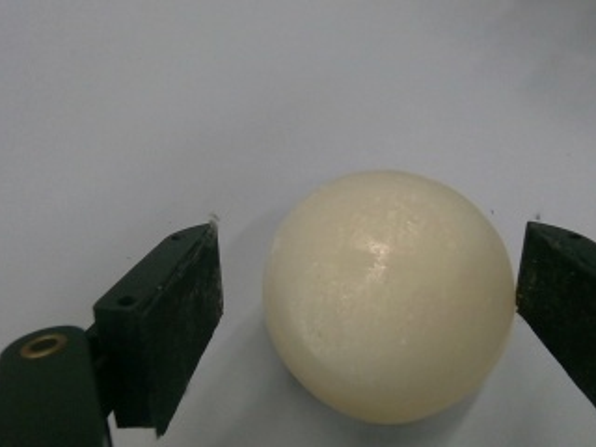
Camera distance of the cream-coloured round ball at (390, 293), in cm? 9.6 cm
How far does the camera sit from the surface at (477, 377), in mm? 93 mm
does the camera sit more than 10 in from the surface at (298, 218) No
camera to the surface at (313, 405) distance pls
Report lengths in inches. 4.6 in
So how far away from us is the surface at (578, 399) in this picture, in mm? 113 mm
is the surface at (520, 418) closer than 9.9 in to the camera Yes
